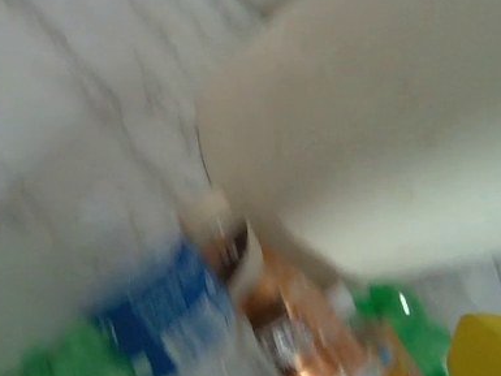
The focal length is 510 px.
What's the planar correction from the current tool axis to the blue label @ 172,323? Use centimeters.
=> left: 1.0 cm and down: 9.3 cm
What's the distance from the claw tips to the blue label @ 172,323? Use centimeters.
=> about 13.3 cm
